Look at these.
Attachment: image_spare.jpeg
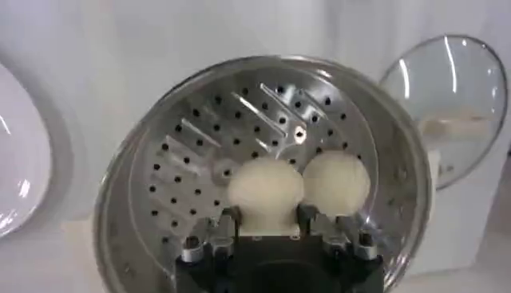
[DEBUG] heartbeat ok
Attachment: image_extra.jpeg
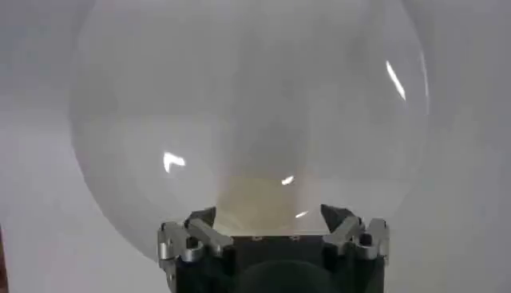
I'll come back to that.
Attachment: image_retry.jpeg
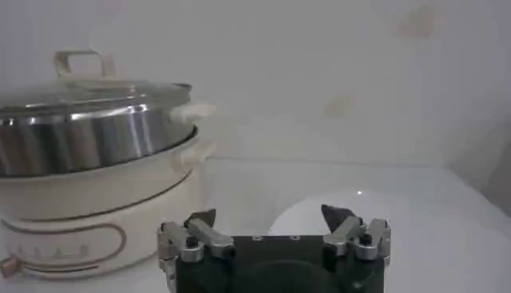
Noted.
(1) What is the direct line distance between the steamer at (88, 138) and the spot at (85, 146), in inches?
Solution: 0.4in
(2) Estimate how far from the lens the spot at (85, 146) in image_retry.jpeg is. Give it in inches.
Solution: 10.9in
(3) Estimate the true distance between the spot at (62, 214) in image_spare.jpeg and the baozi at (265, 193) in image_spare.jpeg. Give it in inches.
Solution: 14.9in
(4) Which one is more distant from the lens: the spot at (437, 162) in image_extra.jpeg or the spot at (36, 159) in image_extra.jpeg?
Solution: The spot at (437, 162) in image_extra.jpeg
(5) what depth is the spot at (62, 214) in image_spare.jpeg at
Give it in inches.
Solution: 15.8in
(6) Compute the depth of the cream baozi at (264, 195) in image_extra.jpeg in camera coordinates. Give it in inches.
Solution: 10.3in
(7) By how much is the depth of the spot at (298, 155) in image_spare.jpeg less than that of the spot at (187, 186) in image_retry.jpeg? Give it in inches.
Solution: 4.1in
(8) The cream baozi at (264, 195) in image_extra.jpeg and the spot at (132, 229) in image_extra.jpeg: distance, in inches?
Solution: 5.1in
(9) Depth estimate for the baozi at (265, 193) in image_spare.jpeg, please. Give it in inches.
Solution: 7.6in
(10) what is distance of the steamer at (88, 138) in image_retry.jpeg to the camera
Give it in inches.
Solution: 10.9in
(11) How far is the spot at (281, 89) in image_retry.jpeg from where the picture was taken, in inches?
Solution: 24.6in
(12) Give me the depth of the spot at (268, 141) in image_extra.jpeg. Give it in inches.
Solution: 9.8in
